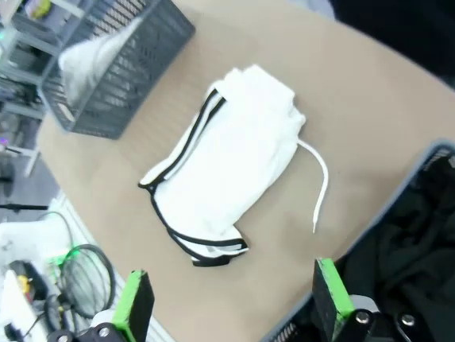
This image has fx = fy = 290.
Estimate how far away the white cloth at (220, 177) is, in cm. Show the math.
Actual size ≈ 27.7 cm
Edge pixels: (175, 239), (288, 88)
Size in the image = √((288 − 175)² + (239 − 88)²) = 189 px
Distance = focal length × actual size / size in the image = 290 × 27.7 / 189 = 42.5 cm
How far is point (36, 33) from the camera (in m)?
1.678
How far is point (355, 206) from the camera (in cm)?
37.1
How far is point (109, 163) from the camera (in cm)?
54.5
